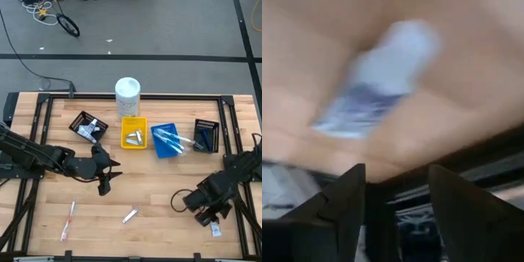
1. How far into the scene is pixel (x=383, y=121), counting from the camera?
15.0 centimetres
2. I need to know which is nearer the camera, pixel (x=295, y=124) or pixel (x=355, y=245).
pixel (x=355, y=245)
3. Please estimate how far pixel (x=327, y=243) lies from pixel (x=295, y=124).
11.5 centimetres
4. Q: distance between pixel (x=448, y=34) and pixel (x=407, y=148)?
10.6 centimetres
